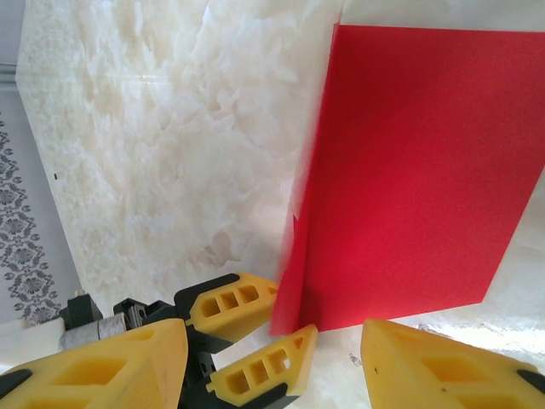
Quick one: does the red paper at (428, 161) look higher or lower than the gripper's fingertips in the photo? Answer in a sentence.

The red paper at (428, 161) is higher in the photo.

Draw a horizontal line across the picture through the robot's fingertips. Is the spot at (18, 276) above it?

Yes.

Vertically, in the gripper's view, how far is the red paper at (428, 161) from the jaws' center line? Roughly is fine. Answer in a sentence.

Aligning the fingers with the red paper, as seen in the wrist camera, takes a vertical move of 3 centimetres up.

